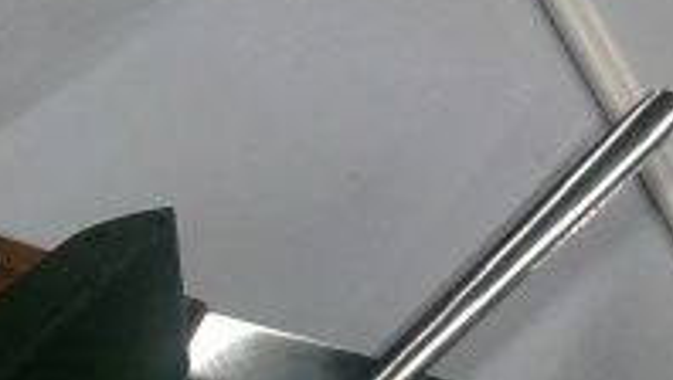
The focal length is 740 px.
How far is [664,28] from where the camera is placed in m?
0.190

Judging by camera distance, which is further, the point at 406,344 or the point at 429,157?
the point at 429,157

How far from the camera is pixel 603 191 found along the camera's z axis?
157mm

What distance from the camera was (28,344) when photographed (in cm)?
6.4

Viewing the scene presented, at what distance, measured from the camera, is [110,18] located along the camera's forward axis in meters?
0.182

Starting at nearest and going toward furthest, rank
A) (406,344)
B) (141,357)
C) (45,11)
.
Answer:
(141,357)
(406,344)
(45,11)

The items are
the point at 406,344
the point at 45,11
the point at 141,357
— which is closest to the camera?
the point at 141,357

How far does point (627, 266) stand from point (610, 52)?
6.4 cm

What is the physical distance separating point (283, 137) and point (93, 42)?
5.1cm

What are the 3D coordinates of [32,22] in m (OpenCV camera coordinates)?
(-0.069, -0.039, 0.181)

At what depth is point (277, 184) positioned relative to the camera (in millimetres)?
156

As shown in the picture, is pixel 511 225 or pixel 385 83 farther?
pixel 385 83

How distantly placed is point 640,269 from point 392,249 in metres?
0.052

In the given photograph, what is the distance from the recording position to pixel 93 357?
0.239 feet

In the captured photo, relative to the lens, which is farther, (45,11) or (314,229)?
(45,11)

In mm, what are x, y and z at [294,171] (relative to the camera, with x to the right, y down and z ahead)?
(-8, -4, 158)

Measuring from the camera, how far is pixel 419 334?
0.443 feet

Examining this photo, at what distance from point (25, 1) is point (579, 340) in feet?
0.485

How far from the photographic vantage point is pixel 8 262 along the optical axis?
0.437 feet

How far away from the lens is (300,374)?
129mm

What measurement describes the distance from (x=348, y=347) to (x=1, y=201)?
73mm

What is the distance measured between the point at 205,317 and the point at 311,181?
3.7cm

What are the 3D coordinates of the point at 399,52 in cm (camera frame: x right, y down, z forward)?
(1.6, -3.4, 18.0)
